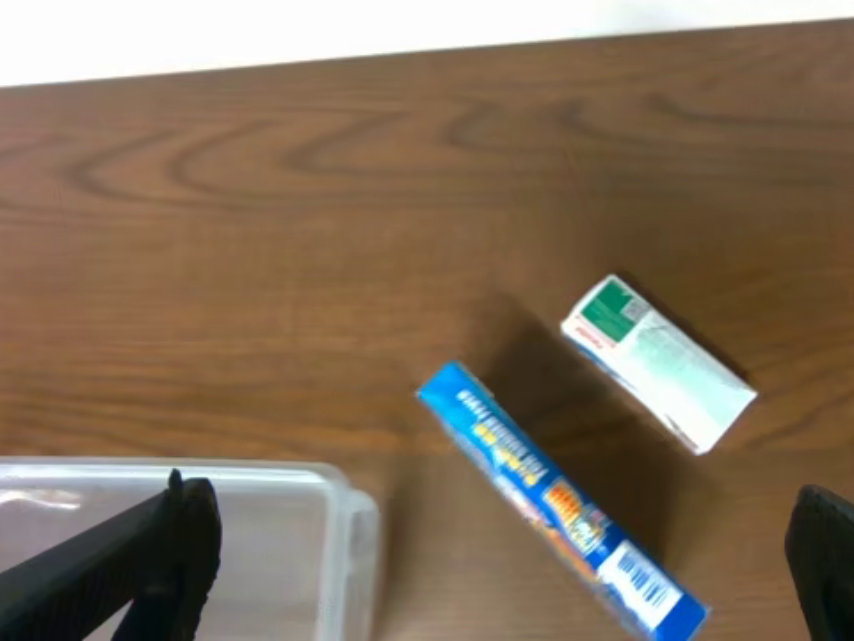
Is the width of the white-green box above 10 centimeters?
No
Compute the real length of the white-green box. Use cm.
Around 12.0 centimeters
What's the depth of the blue packet in this frame in cm?
Around 27.2 centimeters
Could you work out the distance between the blue packet seen at column 550, row 499 and the white-green box seen at column 660, row 362 in cm?
Around 13.1 centimeters
